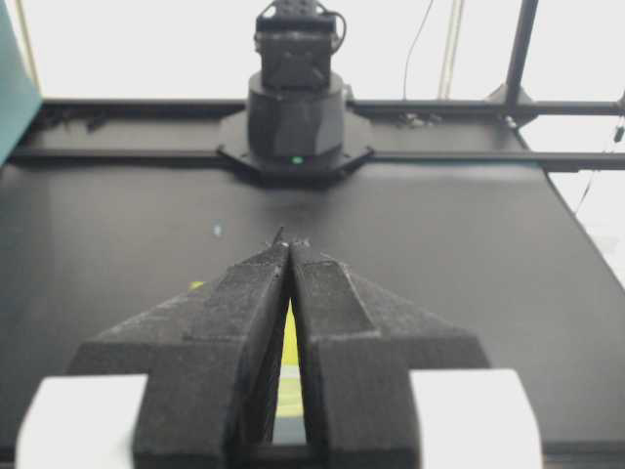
Given point column 372, row 213 and point column 432, row 304, return the one closer to the camera. Use a full sentence.
Answer: The nearer to the camera, of point column 372, row 213 and point column 432, row 304, is point column 432, row 304.
Given point column 274, row 171 and point column 368, row 268, return the one closer to the camera. Use a full sentence.
Answer: The nearer to the camera, of point column 274, row 171 and point column 368, row 268, is point column 368, row 268.
Point column 152, row 202 — depth? Use centimeters. A rough figure will do. Use a full sentence.
Answer: The camera is separated from point column 152, row 202 by 75 centimetres.
i need the depth for point column 433, row 213
Use centimeters. A rough figure will do. Use a full sentence.
Answer: Along the camera's viewing axis, point column 433, row 213 is 73 centimetres out.
From the viewpoint of this shot, is point column 212, row 210 under 110 centimetres away?
Answer: yep
